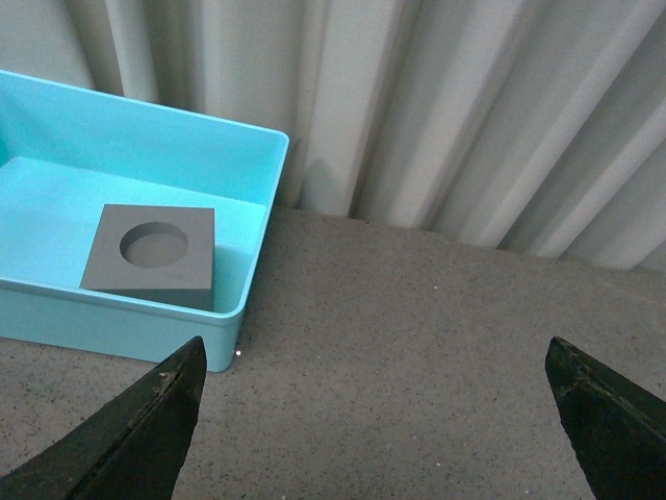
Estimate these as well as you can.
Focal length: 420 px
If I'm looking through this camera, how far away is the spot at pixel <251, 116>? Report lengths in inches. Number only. 17.8
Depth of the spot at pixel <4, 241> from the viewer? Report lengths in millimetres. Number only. 394
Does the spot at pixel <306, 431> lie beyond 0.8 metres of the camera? No
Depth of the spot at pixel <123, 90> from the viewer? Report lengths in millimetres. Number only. 440
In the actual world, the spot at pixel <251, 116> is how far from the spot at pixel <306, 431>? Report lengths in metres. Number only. 0.325
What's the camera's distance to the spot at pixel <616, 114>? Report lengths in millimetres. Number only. 458
